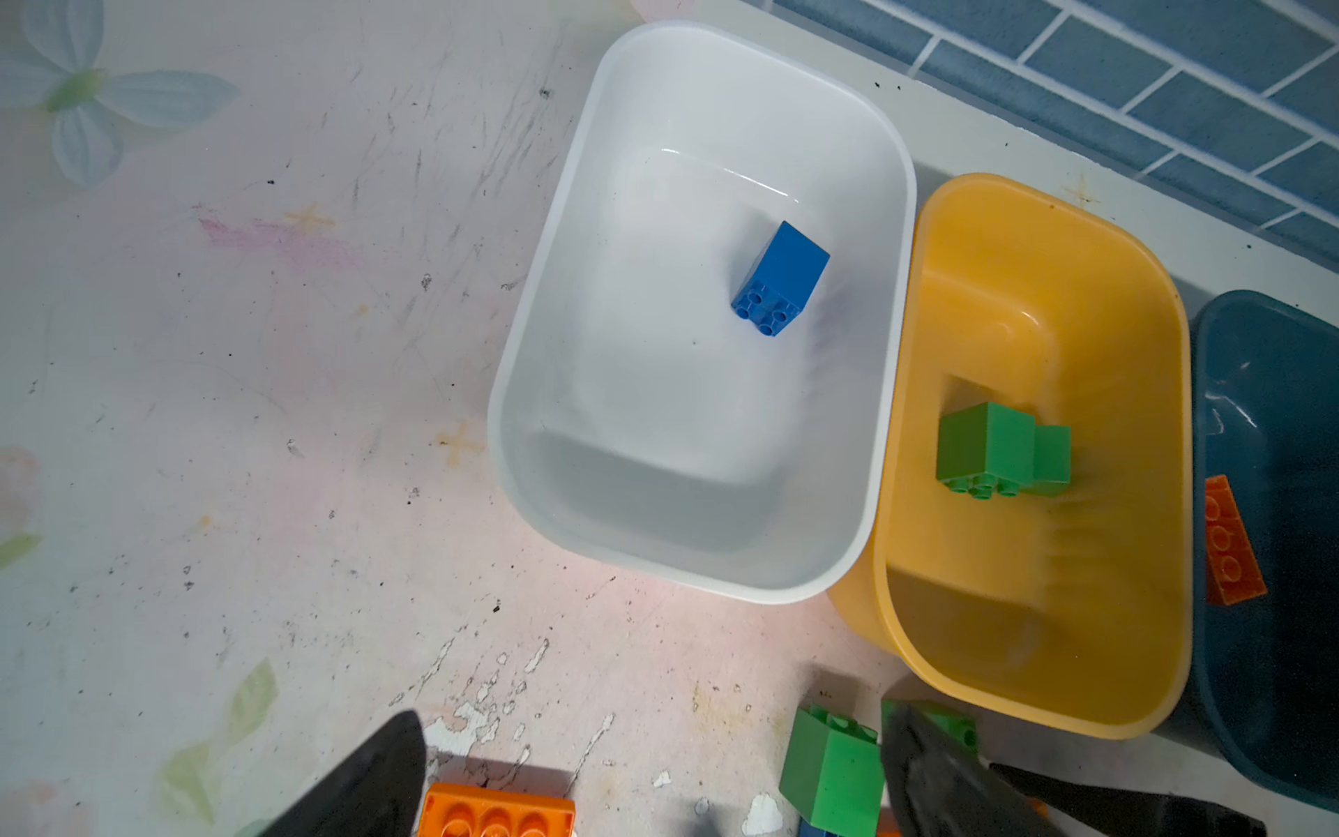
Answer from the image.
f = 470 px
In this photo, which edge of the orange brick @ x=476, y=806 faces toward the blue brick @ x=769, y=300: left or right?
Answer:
Right
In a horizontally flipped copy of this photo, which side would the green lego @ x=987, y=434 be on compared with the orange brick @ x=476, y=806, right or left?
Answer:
Left
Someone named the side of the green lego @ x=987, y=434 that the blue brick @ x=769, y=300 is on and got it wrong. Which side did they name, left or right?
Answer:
Right
